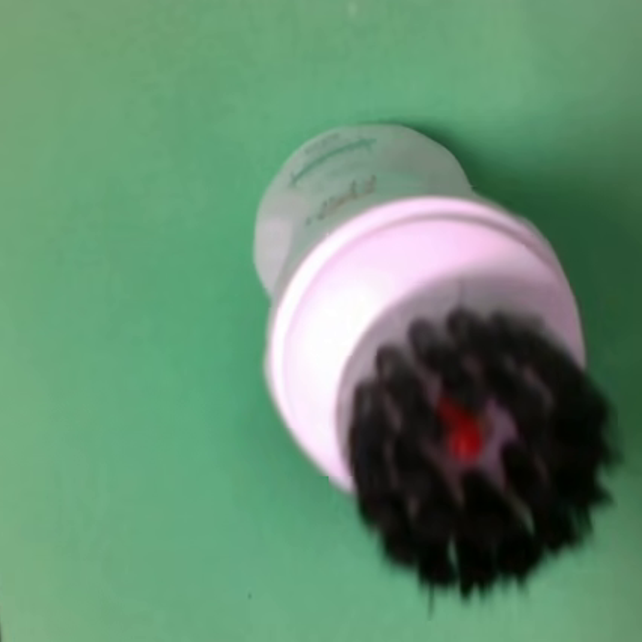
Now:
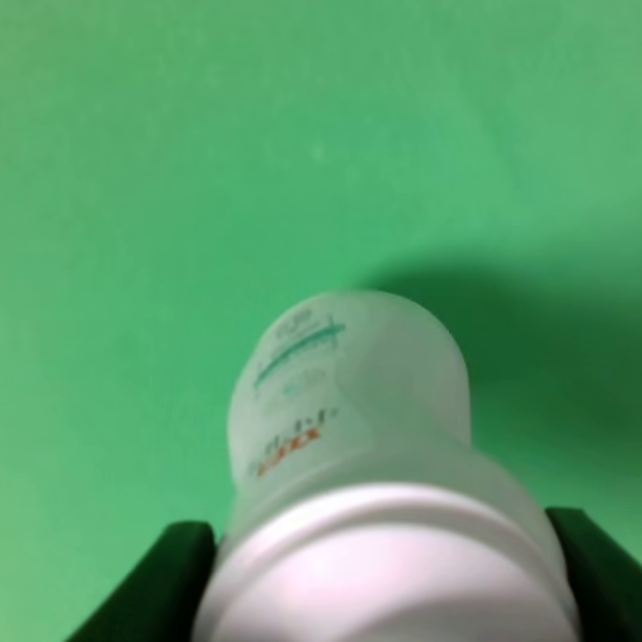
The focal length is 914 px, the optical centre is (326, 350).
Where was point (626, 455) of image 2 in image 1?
[610, 364]
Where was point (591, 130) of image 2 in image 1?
[633, 25]
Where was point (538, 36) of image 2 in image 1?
out of view
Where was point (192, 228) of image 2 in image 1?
[208, 73]
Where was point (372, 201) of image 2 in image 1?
[403, 69]
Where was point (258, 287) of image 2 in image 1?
[270, 148]
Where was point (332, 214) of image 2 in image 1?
[359, 79]
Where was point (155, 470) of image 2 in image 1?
[136, 333]
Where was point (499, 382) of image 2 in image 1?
hidden
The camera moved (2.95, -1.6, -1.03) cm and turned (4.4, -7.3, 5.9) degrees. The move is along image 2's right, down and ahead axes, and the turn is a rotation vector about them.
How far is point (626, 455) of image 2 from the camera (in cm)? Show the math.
Same point in image 1: (610, 364)
Lens distortion: small
With the camera's turn undone = (610, 364) rotated by (-4.4, 7.3, -5.9) degrees = (748, 400)
Parallax in x = 748 - 626 = 122 px
Pixels from centre = 748 - 326 = 422 px
Depth = (focal length * move right - pixels from centre * move ahead) / parallax = (914 * 2.95 - 422 * (-1.03)) / 122 = (2696.3 - (-434.66)) / 122 = 3130.96 / 122 = 25.7 cm
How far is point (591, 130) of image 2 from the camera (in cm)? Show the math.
Same point in image 1: (633, 25)
Lens distortion: small
With the camera's turn undone = (633, 25) rotated by (-4.4, 7.3, -5.9) degrees = (726, 52)
Parallax in x = 726 - 591 = 135 px
Pixels from centre = 726 - 326 = 400 px
Depth = (focal length * move right - pixels from centre * move ahead) / parallax = (914 * 2.95 - 400 * (-1.03)) / 135 = (2696.3 - (-412)) / 135 = 3108.3 / 135 = 23.0 cm
